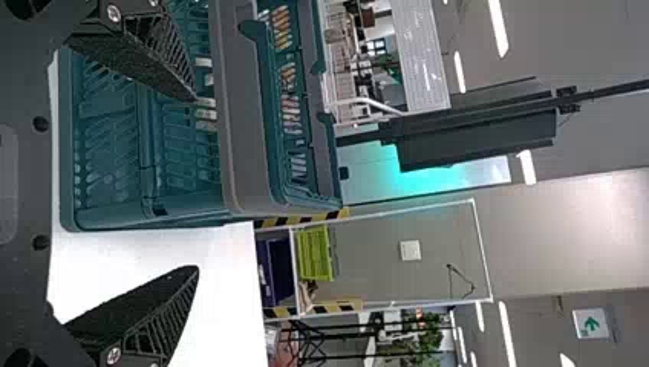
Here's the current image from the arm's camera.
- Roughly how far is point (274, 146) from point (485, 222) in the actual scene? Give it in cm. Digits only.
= 213.4
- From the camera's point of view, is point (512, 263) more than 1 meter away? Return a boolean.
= true
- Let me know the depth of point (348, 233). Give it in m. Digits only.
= 2.355
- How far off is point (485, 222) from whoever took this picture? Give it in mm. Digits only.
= 2133
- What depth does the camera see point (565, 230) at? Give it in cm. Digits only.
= 202.3
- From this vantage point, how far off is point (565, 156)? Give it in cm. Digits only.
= 317.9
